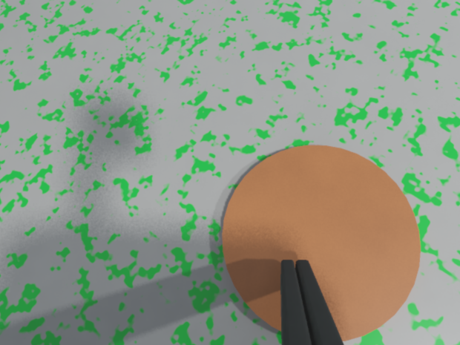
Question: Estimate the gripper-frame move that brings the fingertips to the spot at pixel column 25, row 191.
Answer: left by 0.159 meters, up by 0.025 meters, forward by 0.044 meters

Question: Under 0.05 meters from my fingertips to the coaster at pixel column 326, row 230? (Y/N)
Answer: Y

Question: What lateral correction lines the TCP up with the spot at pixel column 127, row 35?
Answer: left by 0.112 meters

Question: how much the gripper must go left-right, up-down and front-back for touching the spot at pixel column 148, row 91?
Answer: left by 0.090 meters, up by 0.084 meters, forward by 0.076 meters

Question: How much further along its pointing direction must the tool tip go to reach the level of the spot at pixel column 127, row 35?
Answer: approximately 0.105 meters

